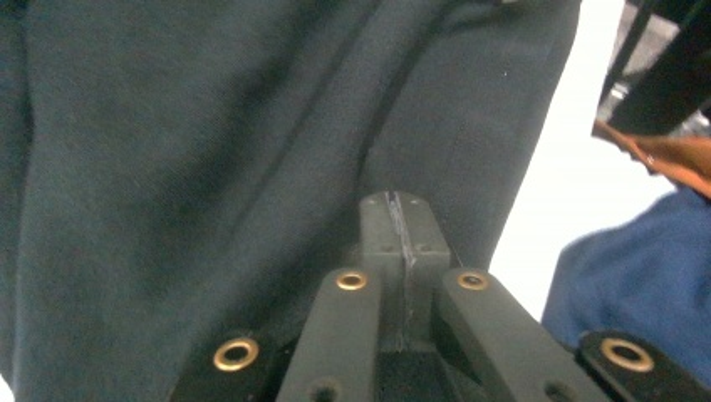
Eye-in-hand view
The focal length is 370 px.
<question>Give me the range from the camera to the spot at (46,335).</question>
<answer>4.3 in</answer>
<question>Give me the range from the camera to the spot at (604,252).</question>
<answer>8.3 in</answer>
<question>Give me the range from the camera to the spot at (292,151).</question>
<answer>5.8 in</answer>
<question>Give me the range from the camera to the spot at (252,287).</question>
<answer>4.5 in</answer>
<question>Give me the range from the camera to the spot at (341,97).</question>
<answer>6.0 in</answer>
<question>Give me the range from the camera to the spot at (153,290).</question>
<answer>4.9 in</answer>
